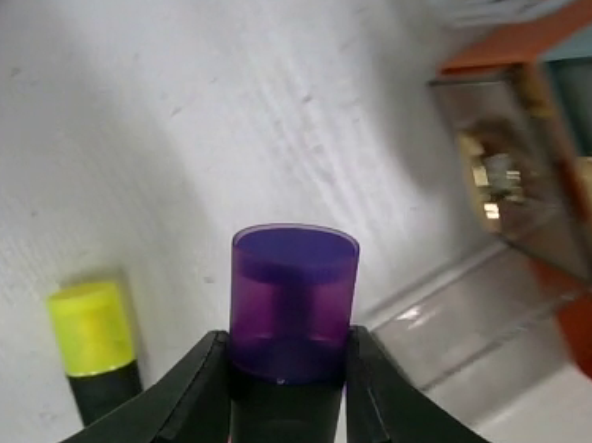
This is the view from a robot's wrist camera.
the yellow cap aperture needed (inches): 1.0
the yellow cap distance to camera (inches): 9.2
